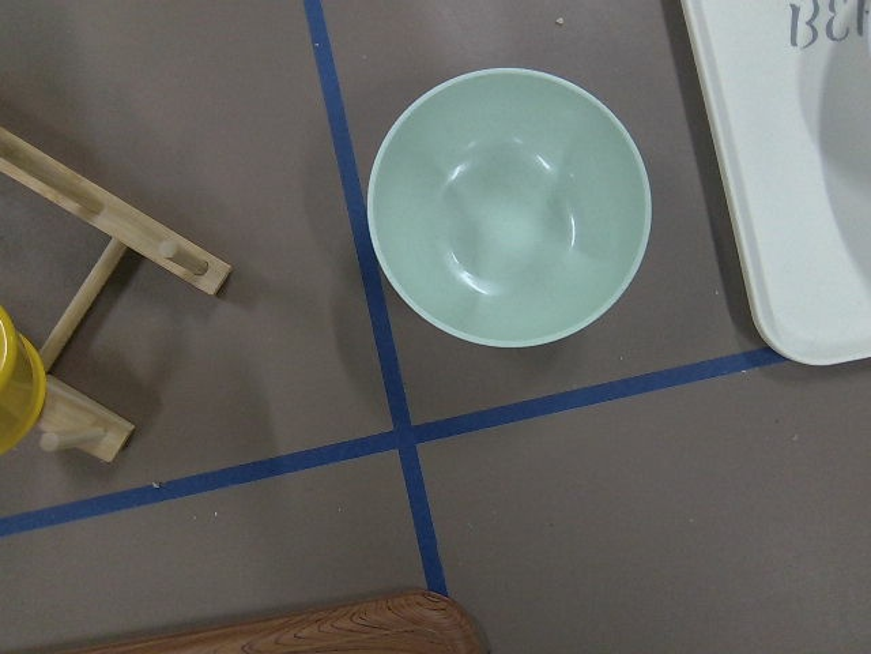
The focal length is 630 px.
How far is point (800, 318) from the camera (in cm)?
34.9
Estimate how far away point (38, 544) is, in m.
0.34
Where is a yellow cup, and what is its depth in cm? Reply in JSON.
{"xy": [22, 374], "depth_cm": 28.7}
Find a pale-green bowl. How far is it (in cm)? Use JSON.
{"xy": [509, 190], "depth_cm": 34.3}
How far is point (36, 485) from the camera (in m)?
0.34
